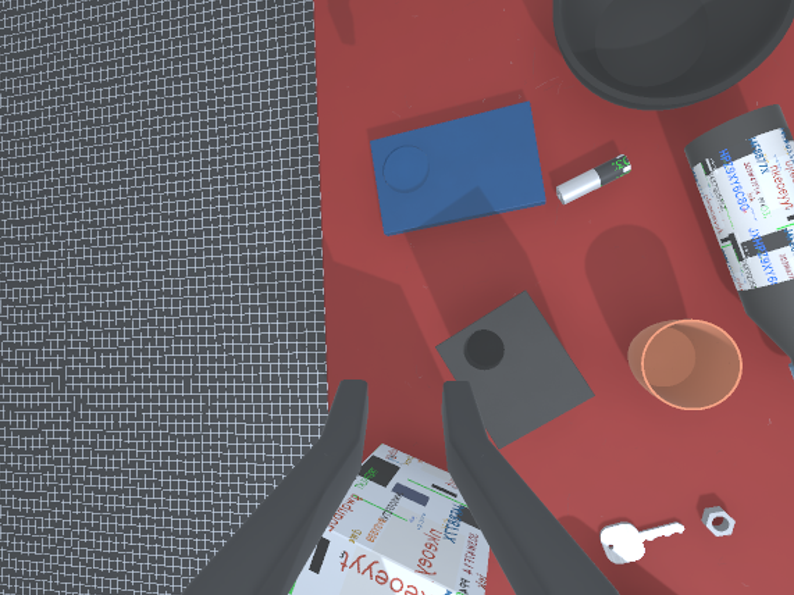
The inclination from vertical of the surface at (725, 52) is 45 degrees.
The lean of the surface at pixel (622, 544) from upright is 90 degrees.
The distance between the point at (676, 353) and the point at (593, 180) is 0.14 m.
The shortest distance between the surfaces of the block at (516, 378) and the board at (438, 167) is 0.07 m.
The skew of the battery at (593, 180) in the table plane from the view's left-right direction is 25 degrees.
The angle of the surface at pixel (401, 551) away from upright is 0 degrees.
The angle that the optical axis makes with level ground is 75 degrees.
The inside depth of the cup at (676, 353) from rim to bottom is 0.05 m.
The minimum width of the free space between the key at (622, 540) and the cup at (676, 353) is 0.09 m.
